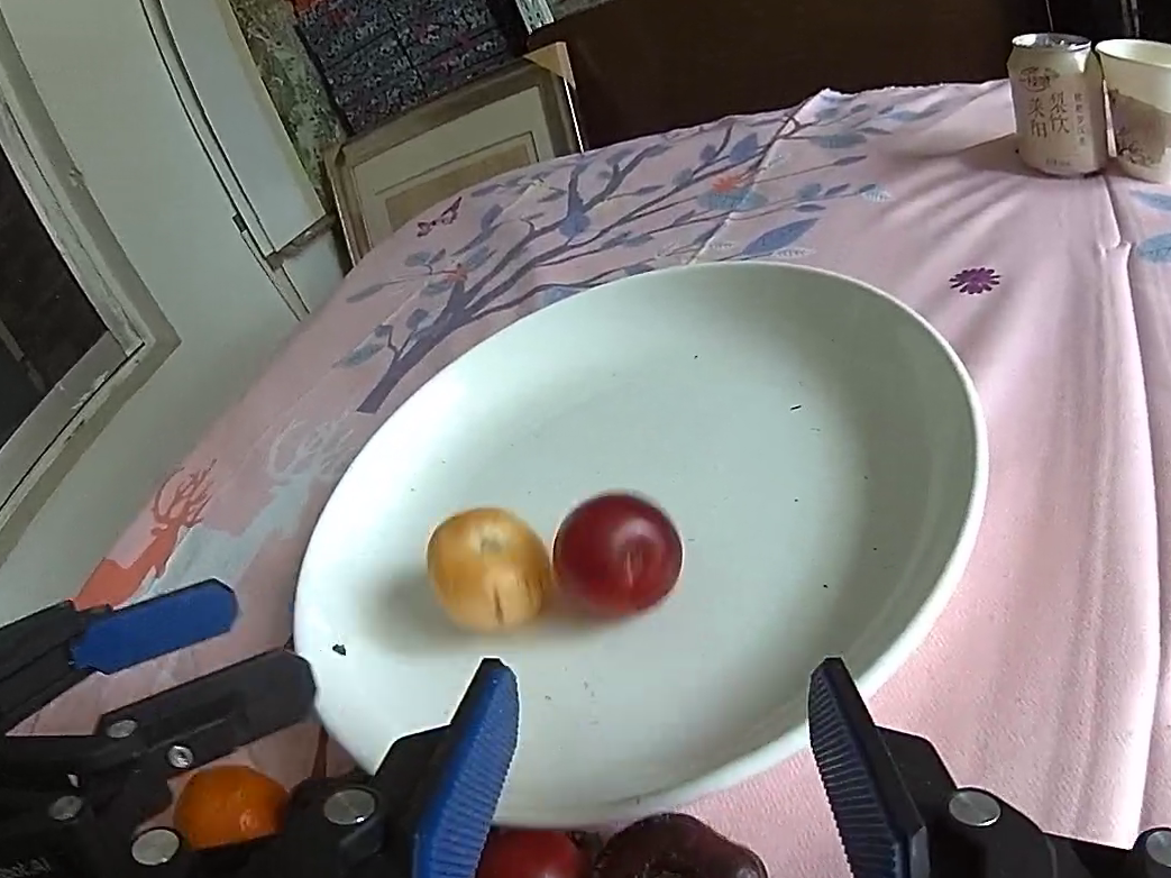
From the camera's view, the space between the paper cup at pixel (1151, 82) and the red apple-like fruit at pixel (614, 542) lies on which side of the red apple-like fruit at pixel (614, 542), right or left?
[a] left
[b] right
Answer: [b]
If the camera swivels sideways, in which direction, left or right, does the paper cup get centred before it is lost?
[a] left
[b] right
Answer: [b]
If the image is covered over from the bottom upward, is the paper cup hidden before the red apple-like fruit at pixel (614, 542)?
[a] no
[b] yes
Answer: [a]
